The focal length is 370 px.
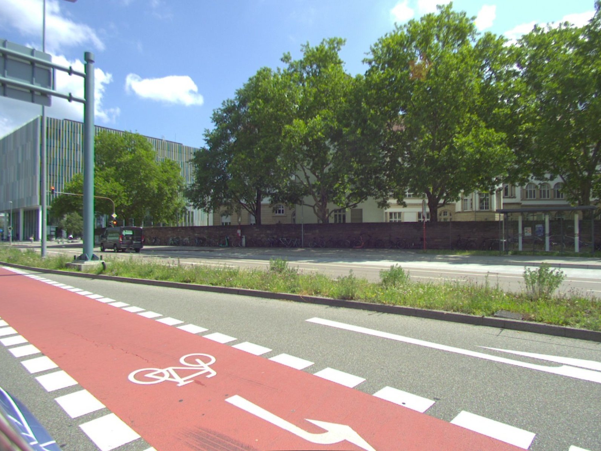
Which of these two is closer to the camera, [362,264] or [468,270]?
[468,270]

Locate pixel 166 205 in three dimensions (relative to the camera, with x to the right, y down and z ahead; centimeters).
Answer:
(-2016, -287, 5747)

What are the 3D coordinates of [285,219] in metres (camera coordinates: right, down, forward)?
(-2.34, -0.88, 59.04)

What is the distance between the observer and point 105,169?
57745 mm

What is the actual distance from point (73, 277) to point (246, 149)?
2219 cm

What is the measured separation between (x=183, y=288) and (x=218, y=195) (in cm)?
3271

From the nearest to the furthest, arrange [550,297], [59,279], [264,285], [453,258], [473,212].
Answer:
[550,297], [264,285], [59,279], [453,258], [473,212]

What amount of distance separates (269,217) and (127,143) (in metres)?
22.6

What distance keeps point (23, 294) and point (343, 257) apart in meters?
17.8

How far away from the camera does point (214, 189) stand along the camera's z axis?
34.6 meters

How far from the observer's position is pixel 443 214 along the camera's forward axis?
58.4 metres

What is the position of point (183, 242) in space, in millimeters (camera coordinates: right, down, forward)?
(-13497, 1939, 44147)

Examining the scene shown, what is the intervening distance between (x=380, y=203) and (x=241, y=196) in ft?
46.7

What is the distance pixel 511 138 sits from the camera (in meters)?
25.8

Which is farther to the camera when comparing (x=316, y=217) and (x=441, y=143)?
(x=316, y=217)

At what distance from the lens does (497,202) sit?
2162 inches

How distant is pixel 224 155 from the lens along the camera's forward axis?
35715mm

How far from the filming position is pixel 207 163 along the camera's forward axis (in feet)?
116

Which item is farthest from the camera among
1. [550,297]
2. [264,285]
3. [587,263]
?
[587,263]

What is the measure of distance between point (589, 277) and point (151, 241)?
146 ft

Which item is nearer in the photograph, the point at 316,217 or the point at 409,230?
the point at 409,230

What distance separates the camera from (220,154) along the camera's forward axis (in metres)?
40.7

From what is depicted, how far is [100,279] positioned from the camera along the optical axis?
1131 centimetres
